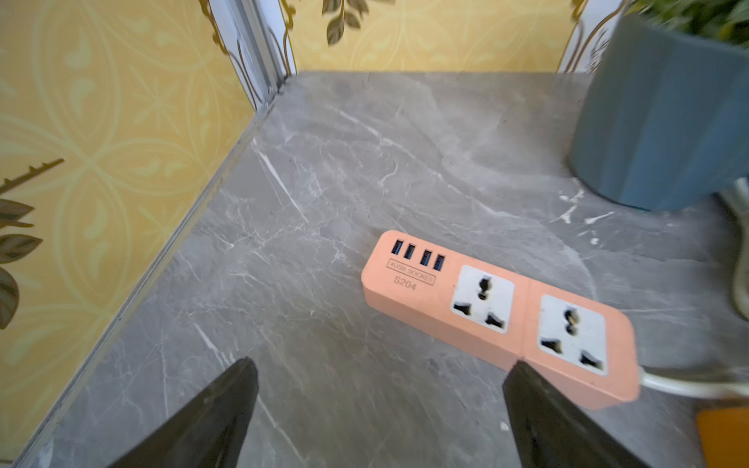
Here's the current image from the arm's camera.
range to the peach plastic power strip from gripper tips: 0.094 m
